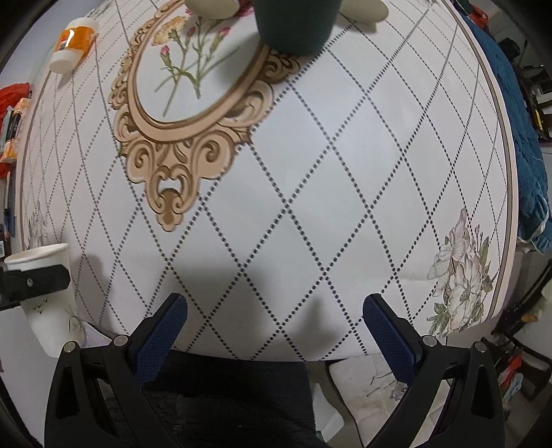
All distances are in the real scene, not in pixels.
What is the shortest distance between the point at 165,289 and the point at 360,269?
7.05 inches

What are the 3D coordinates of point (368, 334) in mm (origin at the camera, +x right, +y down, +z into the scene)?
(93, 99, 178)

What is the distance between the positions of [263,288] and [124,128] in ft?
0.700

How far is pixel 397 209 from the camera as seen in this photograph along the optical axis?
0.162 metres

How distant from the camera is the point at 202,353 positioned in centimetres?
18.8

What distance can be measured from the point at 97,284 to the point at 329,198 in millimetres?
271

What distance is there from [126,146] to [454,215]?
0.341m

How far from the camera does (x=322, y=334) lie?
0.179 meters

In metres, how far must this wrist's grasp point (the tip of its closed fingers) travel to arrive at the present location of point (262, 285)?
0.047

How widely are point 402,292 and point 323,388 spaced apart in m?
0.654

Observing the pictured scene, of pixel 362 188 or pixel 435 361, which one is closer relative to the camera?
pixel 435 361

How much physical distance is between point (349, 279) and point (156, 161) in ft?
0.657

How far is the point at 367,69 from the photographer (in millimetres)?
144

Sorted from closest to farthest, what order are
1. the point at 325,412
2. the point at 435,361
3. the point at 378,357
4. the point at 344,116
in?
the point at 435,361 < the point at 344,116 < the point at 378,357 < the point at 325,412

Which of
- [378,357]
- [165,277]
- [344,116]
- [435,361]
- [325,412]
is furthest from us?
[325,412]

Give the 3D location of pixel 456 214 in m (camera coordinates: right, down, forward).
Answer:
(0.188, -0.020, 0.159)

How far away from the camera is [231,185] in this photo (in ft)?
0.541

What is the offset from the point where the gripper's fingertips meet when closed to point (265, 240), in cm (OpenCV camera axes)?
(-0.8, -3.1, 4.1)

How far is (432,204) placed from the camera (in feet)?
0.523

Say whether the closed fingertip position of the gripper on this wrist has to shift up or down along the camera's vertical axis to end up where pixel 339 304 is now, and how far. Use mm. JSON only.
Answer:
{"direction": "down", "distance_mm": 25}

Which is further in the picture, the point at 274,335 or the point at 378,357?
the point at 378,357

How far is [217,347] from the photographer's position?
185mm

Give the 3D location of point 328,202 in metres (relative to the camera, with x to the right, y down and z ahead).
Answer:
(0.044, -0.025, 0.164)

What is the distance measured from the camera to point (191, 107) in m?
0.156

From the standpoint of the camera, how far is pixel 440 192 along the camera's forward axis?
6.18 inches

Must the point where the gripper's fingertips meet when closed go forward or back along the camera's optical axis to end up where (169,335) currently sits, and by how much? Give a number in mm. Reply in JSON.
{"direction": "back", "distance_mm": 44}

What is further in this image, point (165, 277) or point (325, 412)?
point (325, 412)
